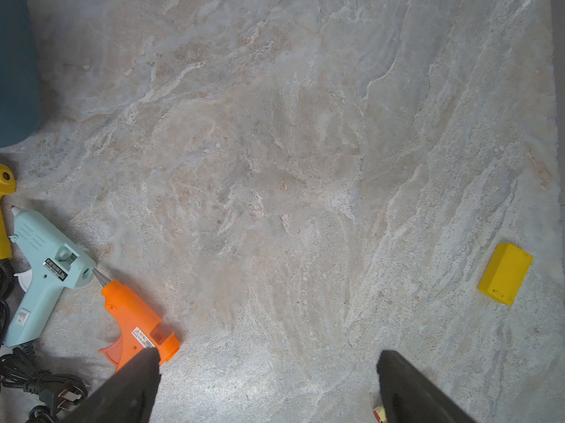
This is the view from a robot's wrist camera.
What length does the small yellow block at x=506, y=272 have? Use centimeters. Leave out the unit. 6.4
